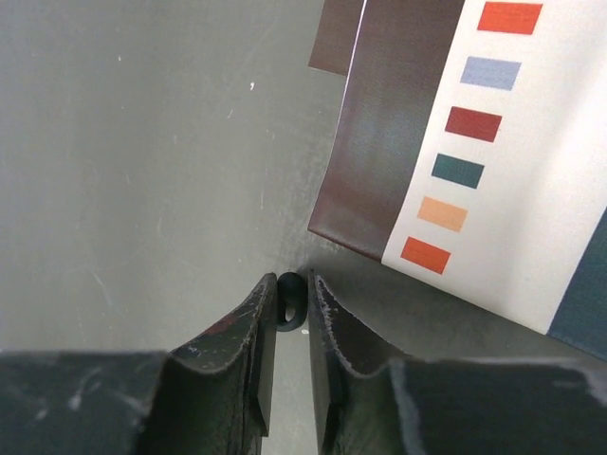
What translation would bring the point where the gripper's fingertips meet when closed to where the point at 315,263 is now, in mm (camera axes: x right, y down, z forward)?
(9, -7, 1)

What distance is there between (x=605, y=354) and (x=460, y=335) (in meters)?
0.04

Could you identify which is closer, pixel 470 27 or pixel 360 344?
pixel 360 344

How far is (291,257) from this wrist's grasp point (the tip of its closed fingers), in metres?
0.01

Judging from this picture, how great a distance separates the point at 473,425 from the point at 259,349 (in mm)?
53

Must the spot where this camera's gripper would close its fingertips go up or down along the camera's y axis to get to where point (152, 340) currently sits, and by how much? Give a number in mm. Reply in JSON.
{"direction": "down", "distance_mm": 50}

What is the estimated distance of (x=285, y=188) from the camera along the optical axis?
0.15 metres

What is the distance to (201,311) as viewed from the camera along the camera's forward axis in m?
0.20

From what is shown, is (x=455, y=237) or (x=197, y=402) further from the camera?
(x=455, y=237)

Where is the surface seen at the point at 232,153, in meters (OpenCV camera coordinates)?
(-0.032, -0.035, 0.167)

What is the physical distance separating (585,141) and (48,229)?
35.6 centimetres

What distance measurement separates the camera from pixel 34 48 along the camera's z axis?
269 millimetres

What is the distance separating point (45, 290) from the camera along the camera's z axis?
13.17 inches

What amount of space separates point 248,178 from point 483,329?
4.26 inches

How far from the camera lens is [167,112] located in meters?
0.19

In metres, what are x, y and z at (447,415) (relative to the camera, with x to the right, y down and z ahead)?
(0.012, 0.016, 0.031)

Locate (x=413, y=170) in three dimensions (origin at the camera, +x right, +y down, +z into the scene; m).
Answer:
(0.035, -0.019, 0.119)

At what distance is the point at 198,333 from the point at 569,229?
176 millimetres

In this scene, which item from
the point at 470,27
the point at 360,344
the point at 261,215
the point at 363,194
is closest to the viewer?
the point at 360,344

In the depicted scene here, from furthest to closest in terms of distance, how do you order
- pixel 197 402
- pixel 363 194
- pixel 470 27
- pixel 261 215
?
pixel 261 215, pixel 363 194, pixel 470 27, pixel 197 402

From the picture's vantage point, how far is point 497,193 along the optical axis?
106mm

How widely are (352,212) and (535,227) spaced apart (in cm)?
5.7

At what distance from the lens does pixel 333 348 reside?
0.08 metres

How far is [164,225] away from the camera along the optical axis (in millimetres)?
207

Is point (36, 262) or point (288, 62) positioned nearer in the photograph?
point (288, 62)

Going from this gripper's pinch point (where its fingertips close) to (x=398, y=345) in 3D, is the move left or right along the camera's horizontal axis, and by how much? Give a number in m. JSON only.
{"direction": "right", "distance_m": 0.038}

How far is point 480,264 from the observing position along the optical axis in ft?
0.36
